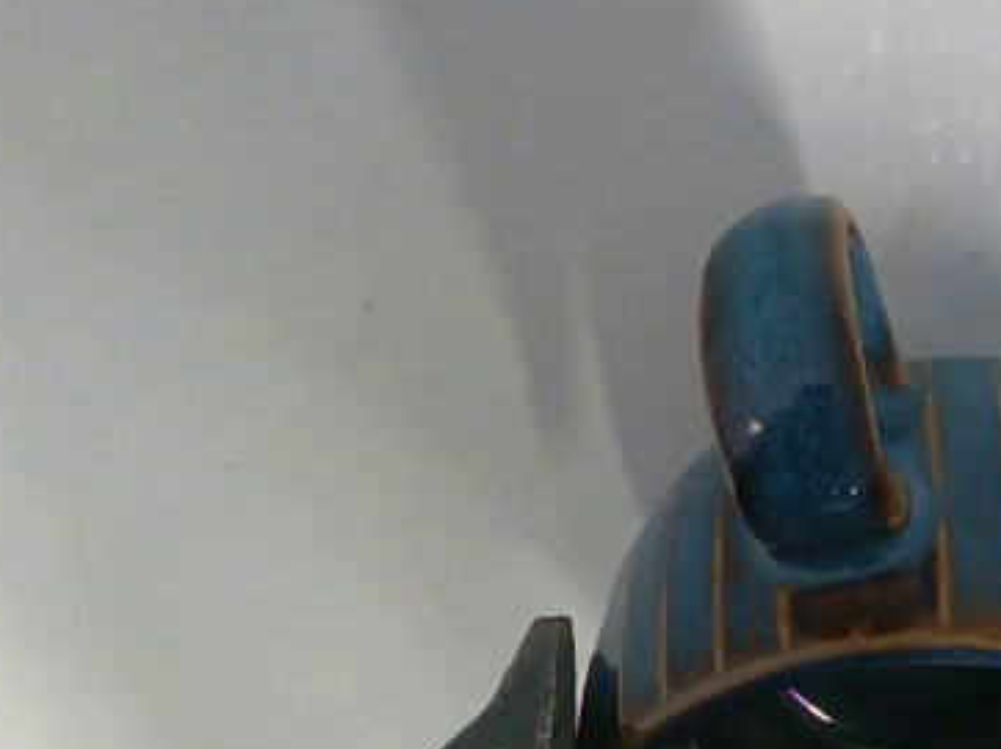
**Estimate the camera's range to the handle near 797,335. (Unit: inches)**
4 in.

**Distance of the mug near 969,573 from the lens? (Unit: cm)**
9 cm.

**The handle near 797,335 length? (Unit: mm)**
31 mm.

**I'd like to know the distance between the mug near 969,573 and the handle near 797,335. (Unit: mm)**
25 mm.

